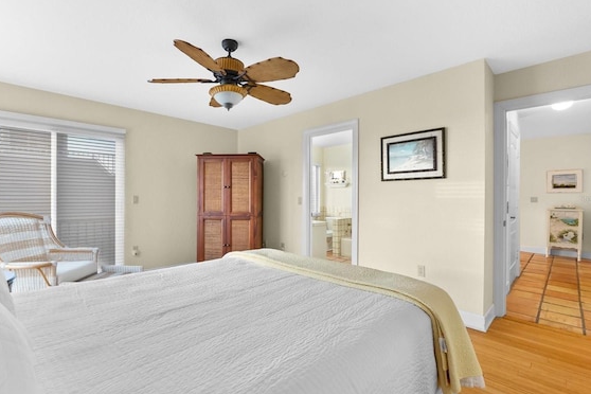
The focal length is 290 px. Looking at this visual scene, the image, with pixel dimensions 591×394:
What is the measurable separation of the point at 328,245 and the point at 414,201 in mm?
3642

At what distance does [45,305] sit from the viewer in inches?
48.5

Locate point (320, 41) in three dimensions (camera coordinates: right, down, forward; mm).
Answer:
(200, -1289, 2455)

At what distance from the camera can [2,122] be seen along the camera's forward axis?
313 centimetres

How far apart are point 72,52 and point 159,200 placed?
231cm

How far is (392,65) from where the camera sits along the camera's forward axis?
2913mm

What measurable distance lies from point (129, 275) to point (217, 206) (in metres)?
2.76

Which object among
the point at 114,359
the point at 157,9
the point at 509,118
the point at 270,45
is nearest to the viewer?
the point at 114,359

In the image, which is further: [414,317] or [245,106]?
[245,106]

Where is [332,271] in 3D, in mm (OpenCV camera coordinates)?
(224, 469, 1848)

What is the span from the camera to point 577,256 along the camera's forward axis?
5.77m

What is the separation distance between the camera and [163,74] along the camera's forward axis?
9.84 ft

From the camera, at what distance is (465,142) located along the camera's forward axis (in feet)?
9.55

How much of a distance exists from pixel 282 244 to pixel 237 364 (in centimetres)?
392

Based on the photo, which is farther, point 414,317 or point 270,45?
point 270,45

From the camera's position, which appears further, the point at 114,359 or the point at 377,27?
the point at 377,27

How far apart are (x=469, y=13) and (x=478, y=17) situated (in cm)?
10

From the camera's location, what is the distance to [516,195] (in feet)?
13.8

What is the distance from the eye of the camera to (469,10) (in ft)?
6.86

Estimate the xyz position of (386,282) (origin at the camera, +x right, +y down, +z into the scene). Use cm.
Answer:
(49, 47, 163)

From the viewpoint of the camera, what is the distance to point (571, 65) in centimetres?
275

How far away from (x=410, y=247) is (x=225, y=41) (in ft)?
8.93

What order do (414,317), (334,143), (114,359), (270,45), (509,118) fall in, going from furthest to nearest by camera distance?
(334,143), (509,118), (270,45), (414,317), (114,359)
